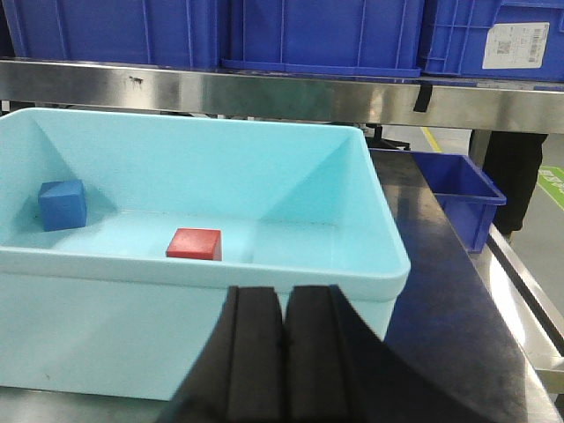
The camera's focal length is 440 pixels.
Is distance camera to pixel (522,30) smaller than 1000 mm? Write 1 for yes and 0 for no. Answer: 1
In this picture, how far from the camera is pixel (331,61)? In millimetres, please. Leave out the unit. Answer: 763
Quick one: how much further out is pixel (202,50) than pixel (88,248)? In millimetres, please. Leave out the unit. Answer: 298
